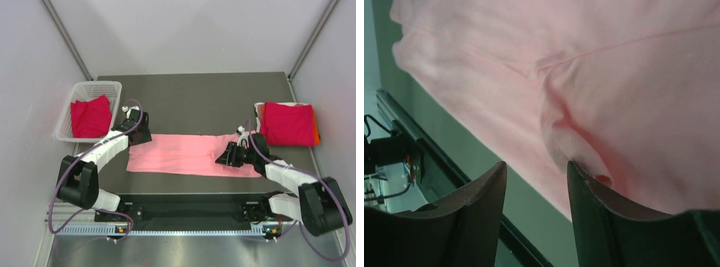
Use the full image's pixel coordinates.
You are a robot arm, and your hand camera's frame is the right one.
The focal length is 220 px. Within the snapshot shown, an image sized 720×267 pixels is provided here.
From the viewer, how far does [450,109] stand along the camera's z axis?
1.023ft

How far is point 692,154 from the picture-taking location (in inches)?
4.56

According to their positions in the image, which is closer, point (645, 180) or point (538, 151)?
point (645, 180)

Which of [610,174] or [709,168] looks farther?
[610,174]

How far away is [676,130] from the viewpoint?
0.12 m

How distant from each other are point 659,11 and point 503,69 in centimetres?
14.2

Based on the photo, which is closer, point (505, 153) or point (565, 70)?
point (565, 70)

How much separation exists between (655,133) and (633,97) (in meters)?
0.03

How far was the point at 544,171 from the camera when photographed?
0.20m

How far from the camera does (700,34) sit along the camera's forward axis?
10.6cm

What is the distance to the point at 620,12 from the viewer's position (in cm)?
12.9

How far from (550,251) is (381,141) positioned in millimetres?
445

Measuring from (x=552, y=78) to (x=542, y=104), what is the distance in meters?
0.02

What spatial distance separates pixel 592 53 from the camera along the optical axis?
0.15m

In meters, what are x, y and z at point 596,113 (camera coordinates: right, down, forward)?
(0.038, -0.016, 0.152)

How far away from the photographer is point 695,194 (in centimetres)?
11.8

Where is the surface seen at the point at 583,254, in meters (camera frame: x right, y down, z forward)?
(0.018, 0.053, 0.096)
